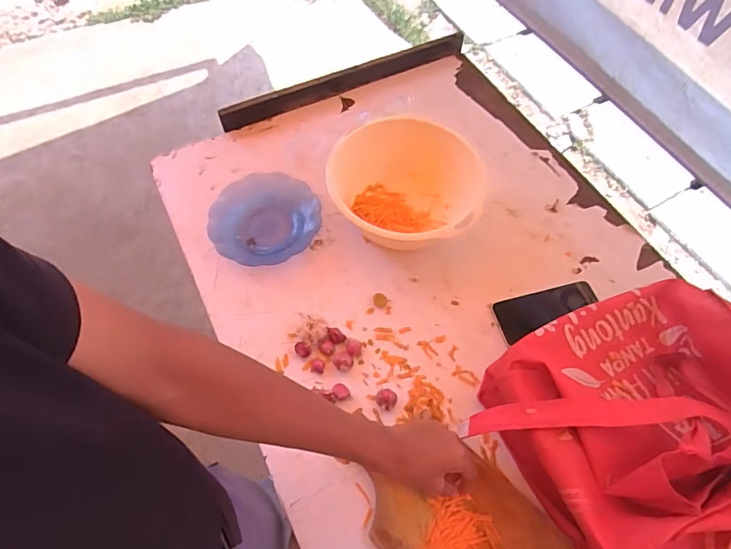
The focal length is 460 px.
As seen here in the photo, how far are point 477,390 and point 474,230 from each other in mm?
273

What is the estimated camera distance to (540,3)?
1.067 m

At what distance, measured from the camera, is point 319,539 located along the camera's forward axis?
56.3cm

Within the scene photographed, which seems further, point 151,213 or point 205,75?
point 205,75

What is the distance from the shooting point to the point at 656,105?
0.885 m

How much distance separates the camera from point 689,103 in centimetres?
82.9

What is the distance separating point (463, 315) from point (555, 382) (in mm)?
212

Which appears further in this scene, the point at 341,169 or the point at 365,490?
the point at 341,169

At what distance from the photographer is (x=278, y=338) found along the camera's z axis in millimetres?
695

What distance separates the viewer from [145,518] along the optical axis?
10.46 inches

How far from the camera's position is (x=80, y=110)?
2.218 metres

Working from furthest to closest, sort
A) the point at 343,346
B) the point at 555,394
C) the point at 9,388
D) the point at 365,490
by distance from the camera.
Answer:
the point at 343,346
the point at 365,490
the point at 555,394
the point at 9,388

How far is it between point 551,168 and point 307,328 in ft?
1.824

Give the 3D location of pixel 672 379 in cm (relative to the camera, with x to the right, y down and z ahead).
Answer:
(37.5, 12.9, 56.5)

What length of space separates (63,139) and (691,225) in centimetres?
277.8

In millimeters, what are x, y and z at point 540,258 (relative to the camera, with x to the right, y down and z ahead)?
(293, -27, 775)

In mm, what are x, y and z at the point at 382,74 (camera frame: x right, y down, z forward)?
(36, -429, 993)

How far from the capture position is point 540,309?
0.717 metres

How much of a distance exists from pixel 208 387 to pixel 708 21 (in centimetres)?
93.4

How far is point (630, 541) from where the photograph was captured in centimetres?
42.9

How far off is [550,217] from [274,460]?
0.600m

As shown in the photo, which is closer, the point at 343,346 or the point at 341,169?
the point at 343,346

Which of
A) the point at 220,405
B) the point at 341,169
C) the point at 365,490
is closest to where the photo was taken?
the point at 220,405
